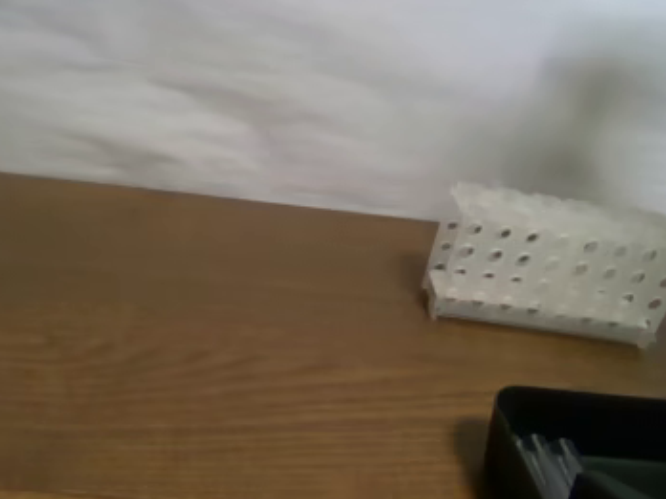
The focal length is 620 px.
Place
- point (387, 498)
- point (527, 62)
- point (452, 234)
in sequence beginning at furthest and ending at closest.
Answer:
point (527, 62), point (452, 234), point (387, 498)

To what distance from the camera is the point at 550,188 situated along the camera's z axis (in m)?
0.67

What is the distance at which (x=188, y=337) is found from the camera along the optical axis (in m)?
0.41

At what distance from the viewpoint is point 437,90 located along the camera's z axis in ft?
1.99

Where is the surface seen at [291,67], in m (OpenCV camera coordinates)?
(-0.040, -0.167, 0.579)

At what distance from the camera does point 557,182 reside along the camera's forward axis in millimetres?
670

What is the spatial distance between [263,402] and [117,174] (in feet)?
1.11

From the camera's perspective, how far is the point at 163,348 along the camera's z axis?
0.39 metres

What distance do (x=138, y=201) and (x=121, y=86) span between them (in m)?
0.11

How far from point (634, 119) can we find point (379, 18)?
0.28 m

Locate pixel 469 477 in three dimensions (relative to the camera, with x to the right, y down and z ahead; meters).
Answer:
(0.076, 0.128, 0.351)

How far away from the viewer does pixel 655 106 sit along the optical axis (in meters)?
0.64

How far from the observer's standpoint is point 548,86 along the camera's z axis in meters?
0.62

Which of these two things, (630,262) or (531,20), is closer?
(630,262)

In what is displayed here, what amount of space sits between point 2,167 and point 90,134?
98mm

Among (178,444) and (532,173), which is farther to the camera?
(532,173)

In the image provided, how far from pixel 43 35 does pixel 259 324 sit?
334 mm

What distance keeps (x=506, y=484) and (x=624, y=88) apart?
45.0 centimetres

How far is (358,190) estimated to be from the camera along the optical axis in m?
0.65

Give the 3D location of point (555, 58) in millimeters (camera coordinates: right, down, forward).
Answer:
(203, -176, 608)

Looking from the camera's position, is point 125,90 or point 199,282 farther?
point 125,90

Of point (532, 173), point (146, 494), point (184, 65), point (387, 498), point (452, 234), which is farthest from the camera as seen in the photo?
point (532, 173)

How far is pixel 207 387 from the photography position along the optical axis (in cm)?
37.0
